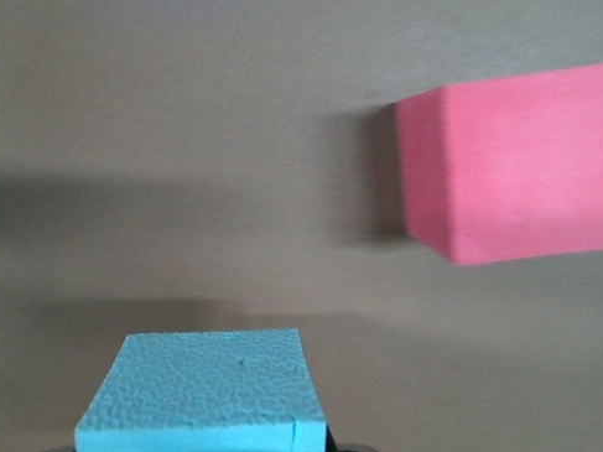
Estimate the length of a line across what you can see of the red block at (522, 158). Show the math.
True span ≈ 5.8 cm
Edge pixels: (513, 76), (534, 256)
Span in the image = √((534 − 513)² + (256 − 76)²) = 181 px
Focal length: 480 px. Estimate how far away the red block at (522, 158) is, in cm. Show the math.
Distance = focal length × true span ÷ span in the image = 480 × 5.8 ÷ 181 = 15.4 cm
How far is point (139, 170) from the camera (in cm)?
21.7
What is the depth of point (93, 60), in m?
0.211
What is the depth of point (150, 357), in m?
0.149
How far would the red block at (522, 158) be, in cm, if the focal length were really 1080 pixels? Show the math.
Distance = focal length × true span ÷ span in the image = 1080 × 5.8 ÷ 181 = 34.6 cm
